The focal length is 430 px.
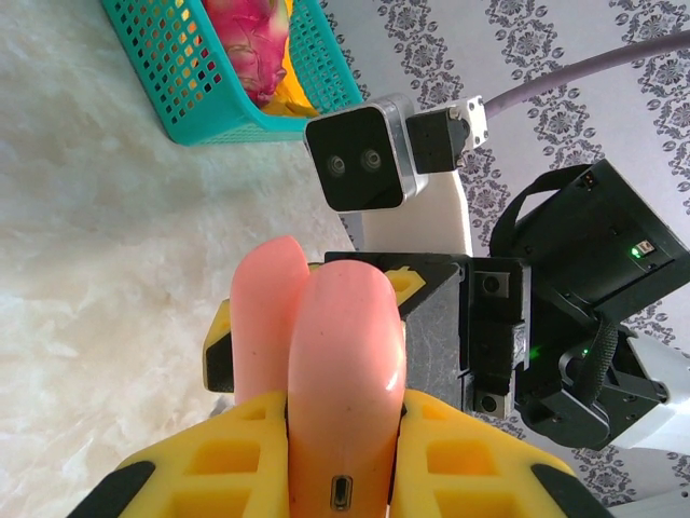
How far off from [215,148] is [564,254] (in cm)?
36.2

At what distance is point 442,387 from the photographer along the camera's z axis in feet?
0.45

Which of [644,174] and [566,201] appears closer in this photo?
[566,201]

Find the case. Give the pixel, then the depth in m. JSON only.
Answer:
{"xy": [323, 356], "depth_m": 0.069}

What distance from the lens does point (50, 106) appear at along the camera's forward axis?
0.29m

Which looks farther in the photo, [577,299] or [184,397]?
[184,397]

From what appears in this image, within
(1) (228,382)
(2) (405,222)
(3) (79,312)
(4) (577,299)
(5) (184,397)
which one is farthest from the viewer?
(5) (184,397)

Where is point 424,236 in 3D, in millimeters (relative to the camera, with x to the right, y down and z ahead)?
(37, -11, 184)

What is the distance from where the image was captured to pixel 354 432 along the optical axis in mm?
70

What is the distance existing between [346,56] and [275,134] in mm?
284

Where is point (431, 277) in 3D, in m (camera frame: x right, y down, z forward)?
(0.030, 0.005, 0.137)

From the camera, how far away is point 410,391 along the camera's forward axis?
0.09m

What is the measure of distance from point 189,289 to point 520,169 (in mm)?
517

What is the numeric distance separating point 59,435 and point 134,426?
1.76 inches

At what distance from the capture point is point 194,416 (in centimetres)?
30.6

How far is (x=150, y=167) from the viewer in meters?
0.36

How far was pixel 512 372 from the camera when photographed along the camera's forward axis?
0.499 feet

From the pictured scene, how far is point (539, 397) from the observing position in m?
0.23
